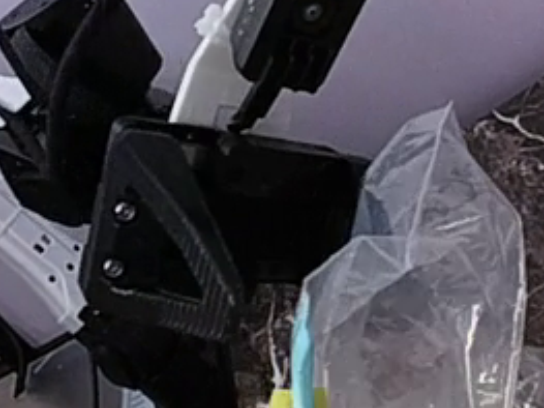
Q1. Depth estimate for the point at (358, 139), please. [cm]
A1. about 78.0 cm

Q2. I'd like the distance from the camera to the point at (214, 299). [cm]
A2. about 19.9 cm

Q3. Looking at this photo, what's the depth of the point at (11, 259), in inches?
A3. about 21.6 in

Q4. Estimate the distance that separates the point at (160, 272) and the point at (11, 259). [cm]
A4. about 36.0 cm

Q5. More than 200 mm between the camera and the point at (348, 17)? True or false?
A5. true

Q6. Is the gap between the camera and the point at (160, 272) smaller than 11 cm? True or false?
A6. false

